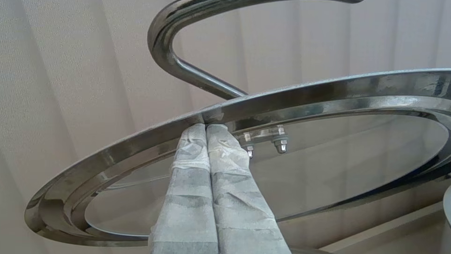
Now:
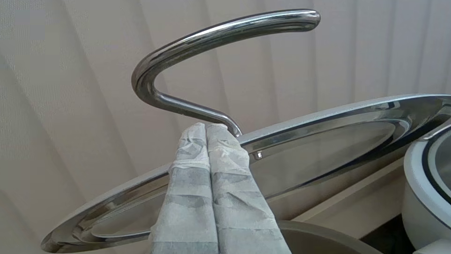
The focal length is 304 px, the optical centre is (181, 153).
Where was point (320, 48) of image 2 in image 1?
[353, 69]
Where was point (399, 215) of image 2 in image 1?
out of view
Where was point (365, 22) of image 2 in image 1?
[404, 48]
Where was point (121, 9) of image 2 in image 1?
[152, 2]
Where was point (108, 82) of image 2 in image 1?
[130, 73]
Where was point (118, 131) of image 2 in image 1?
[133, 126]
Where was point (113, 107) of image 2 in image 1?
[131, 100]
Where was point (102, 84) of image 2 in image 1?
[123, 75]
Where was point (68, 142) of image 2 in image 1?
[81, 129]
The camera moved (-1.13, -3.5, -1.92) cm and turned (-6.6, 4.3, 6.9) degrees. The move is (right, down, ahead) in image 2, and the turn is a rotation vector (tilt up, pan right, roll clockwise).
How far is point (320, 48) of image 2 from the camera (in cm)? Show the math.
In image 1: (353, 69)
Lens distortion: small
Without the rotation = (353, 69) rotated by (6.6, -4.3, -6.9) degrees = (317, 15)
Shift in y = 15 − 48 = -33 px
Pixels from centre = 15 − 153 = -138 px
Depth = (focal length × move down − pixels from centre × move ahead) ÷ shift = (304 × (-3.5) − (-138) × (-1.92)) ÷ (-33) = (-1064 − 264.96) ÷ (-33) = -1328.96 ÷ (-33) = 40.3 cm
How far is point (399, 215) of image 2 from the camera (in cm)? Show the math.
In image 1: out of view, so can't triangulate
Estimated depth ≈ 45.1 cm
